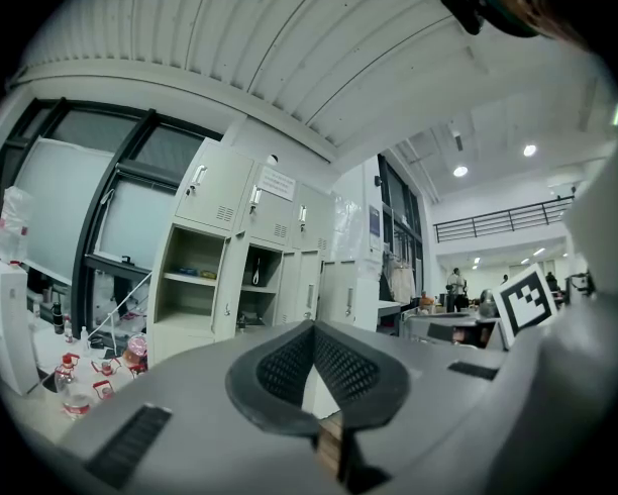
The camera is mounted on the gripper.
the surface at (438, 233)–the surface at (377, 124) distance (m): 6.09
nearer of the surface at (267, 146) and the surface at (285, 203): surface at (285, 203)
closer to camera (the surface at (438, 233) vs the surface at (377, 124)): surface at (377, 124)
